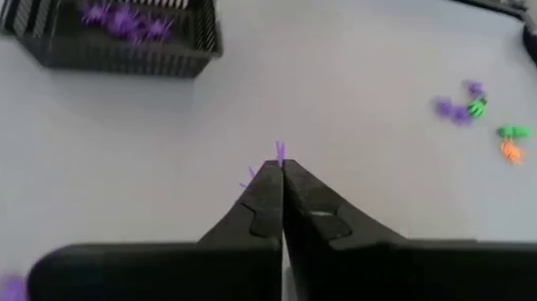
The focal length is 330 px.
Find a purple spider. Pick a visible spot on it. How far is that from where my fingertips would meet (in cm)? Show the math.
Where the fingertips would meet: pixel (281, 182), depth ≈ 10.9 cm
Purple spider: pixel (94, 10), depth ≈ 30.0 cm
Forward = object depth - fingertip depth = 30.0 - 10.9 = 19.1 cm
Right of the fingertips ≈ -15.4 cm
Down from the fingertips ≈ -12.6 cm
Total distance = √(forward² + right² + down²) = √(19.1² + (-15.4)² + (-12.6)²) = 27.6 cm
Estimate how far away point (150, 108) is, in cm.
27.6
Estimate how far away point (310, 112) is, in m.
0.318
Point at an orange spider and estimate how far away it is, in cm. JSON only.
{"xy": [511, 151], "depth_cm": 36.3}
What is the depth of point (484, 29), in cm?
47.7
